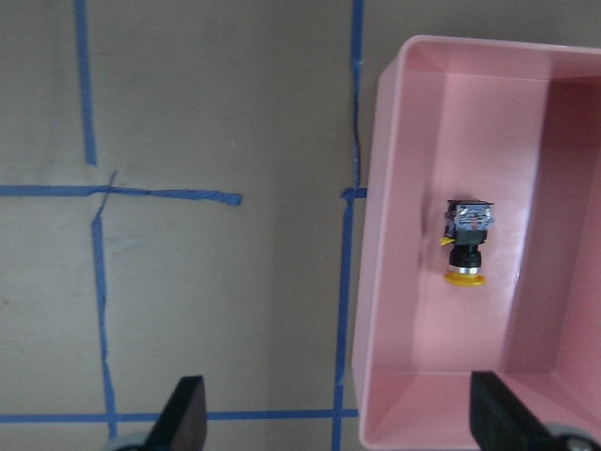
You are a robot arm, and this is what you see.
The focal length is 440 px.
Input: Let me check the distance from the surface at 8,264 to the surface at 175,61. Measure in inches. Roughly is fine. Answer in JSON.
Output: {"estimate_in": 10}
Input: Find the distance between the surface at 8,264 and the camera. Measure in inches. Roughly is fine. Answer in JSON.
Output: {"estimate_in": 16}
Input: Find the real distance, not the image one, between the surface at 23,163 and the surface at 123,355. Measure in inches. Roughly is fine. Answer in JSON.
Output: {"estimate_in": 8}
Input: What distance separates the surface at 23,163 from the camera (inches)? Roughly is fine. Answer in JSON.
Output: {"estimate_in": 15}
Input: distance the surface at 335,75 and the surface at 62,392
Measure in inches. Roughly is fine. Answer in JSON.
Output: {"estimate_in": 16}
